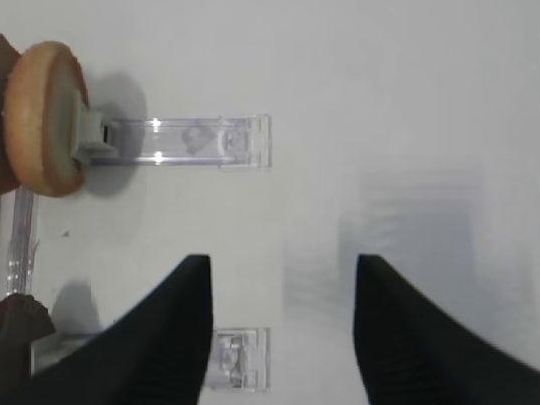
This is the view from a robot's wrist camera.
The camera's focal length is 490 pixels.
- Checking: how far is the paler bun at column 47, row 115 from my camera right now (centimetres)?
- 26.6 cm
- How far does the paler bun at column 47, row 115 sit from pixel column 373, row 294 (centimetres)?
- 22.6 cm
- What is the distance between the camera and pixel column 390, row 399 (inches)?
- 3.7 in
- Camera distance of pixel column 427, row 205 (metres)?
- 0.340 m
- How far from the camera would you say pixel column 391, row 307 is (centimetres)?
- 9.2 cm
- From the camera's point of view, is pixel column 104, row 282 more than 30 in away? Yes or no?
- no
